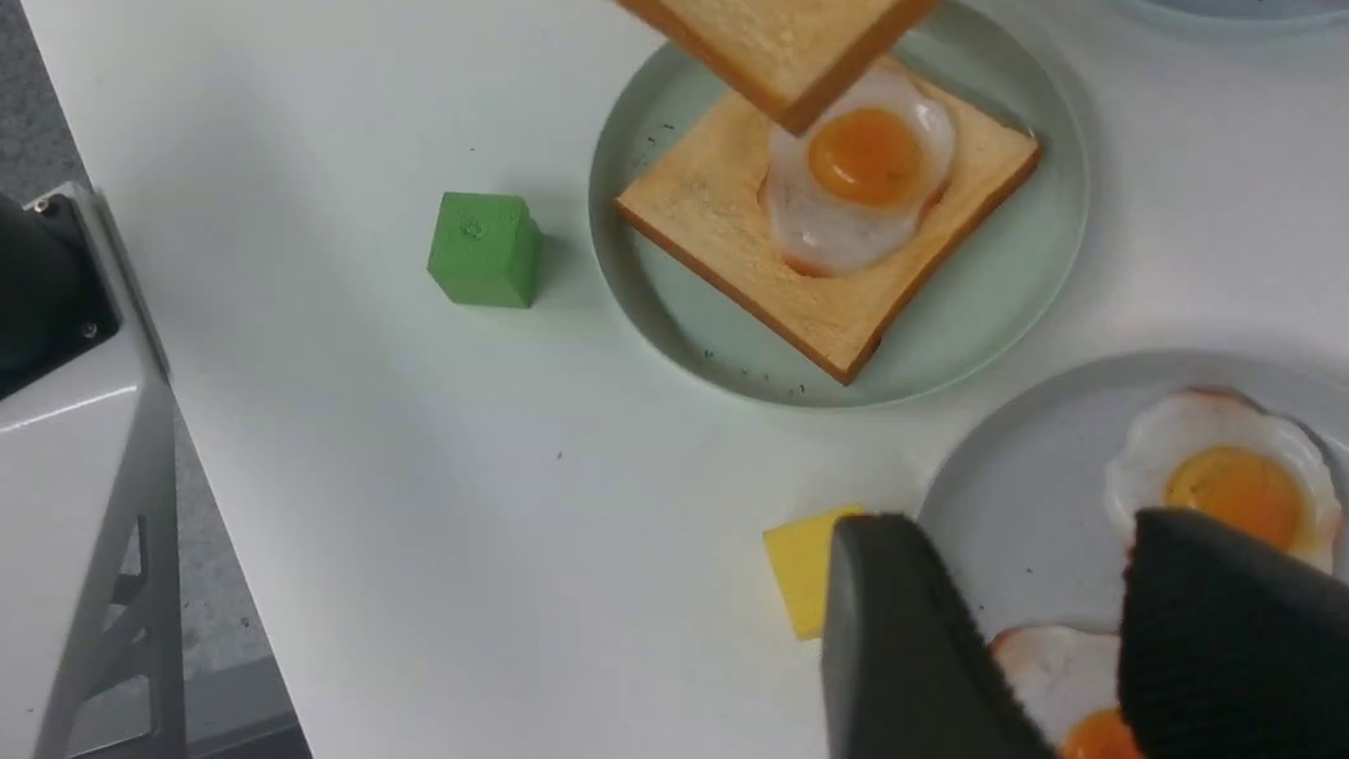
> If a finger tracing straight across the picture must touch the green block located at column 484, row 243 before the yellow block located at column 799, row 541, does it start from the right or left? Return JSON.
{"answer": "left"}
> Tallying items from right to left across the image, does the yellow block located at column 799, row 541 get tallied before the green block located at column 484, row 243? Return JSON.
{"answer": "yes"}
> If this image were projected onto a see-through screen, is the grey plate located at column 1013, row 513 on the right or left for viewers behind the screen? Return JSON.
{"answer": "left"}
